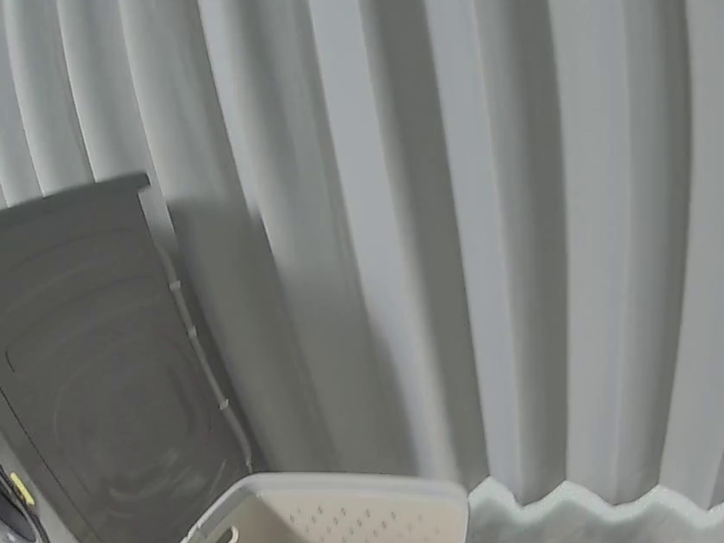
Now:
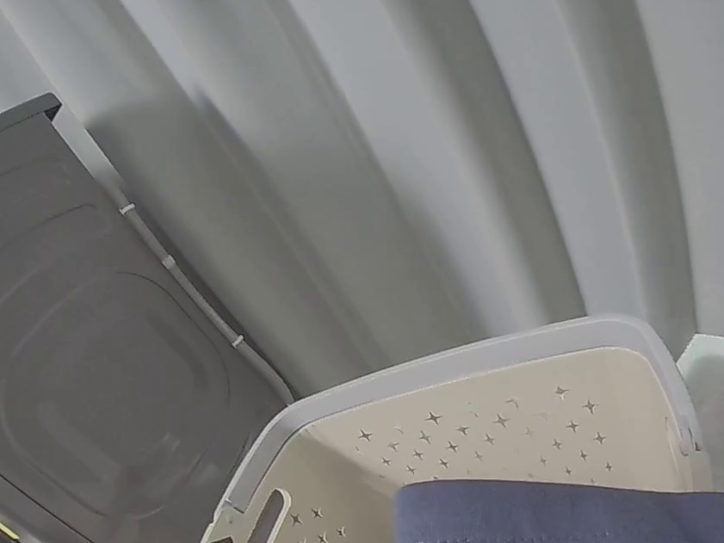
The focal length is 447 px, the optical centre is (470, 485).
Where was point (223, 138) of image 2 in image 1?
[258, 246]
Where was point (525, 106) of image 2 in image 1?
[472, 302]
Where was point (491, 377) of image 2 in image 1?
[381, 497]
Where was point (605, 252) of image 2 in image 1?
[502, 415]
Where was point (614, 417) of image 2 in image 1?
[449, 539]
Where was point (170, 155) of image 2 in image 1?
[215, 244]
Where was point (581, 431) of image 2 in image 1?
[430, 542]
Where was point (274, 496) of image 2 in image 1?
[228, 531]
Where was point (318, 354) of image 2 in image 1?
[279, 426]
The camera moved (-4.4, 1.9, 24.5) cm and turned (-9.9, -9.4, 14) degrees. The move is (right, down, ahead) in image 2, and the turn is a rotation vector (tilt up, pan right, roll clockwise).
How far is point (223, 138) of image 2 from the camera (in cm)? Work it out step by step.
In image 1: (258, 246)
Lens distortion: too large to triangulate
Depth ~ 51.9 cm
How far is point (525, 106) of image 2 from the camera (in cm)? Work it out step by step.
In image 1: (472, 302)
Lens distortion: too large to triangulate
Depth ~ 46.7 cm
